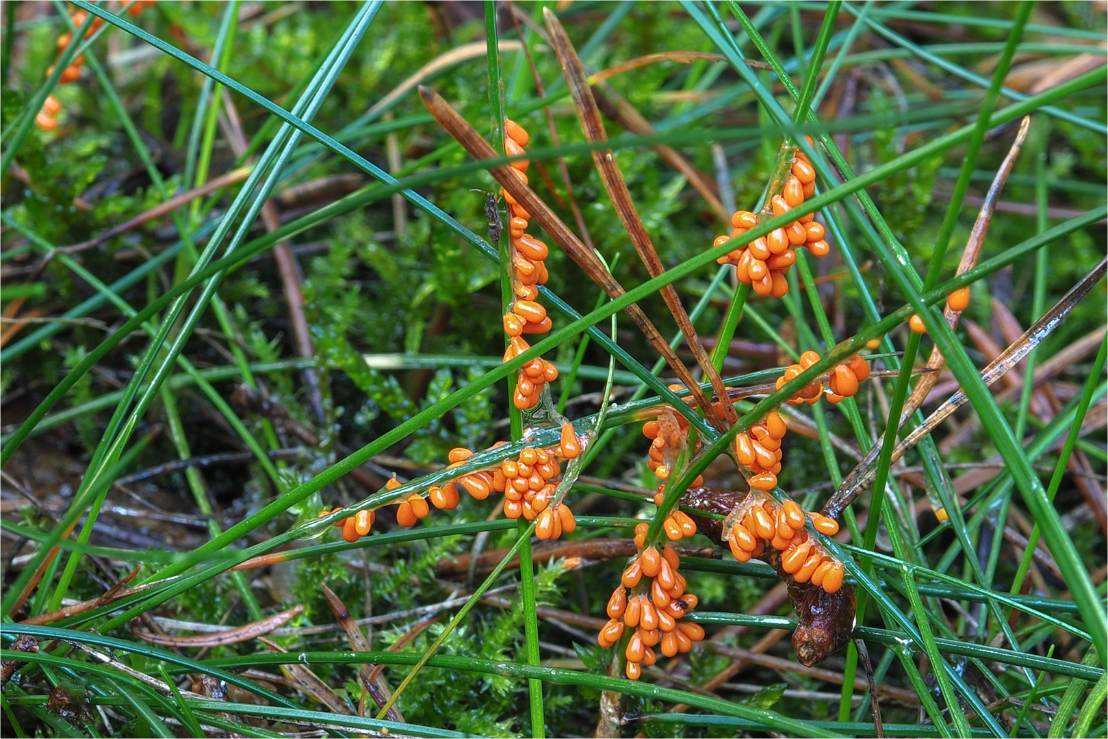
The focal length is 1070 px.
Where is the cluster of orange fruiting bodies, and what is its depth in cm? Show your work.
Pixel: (524, 282)
Opposite edges: (515, 122), (531, 406)
Size in pixels = √((531 − 515)² + (406 − 122)²) = 284 px
Physical size ≈ 2.3 cm
Distance from the camera = focal length × physical size ÷ size in pixels = 1070 × 2.3 ÷ 284 = 8.7 cm
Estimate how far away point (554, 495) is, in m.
0.089
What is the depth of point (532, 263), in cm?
8.6
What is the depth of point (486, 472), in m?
0.092
